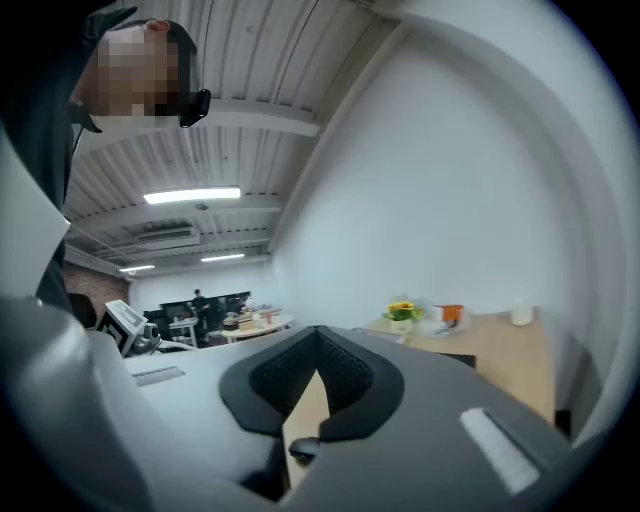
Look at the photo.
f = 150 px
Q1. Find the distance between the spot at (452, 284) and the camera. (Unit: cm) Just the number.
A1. 64.5

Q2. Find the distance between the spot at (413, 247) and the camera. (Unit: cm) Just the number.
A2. 82.0

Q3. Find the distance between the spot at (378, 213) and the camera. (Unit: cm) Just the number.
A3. 100.0

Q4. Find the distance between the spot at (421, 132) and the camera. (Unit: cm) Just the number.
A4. 66.2

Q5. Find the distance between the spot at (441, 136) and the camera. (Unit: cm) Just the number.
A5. 58.1

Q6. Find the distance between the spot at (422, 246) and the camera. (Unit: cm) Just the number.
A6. 77.4

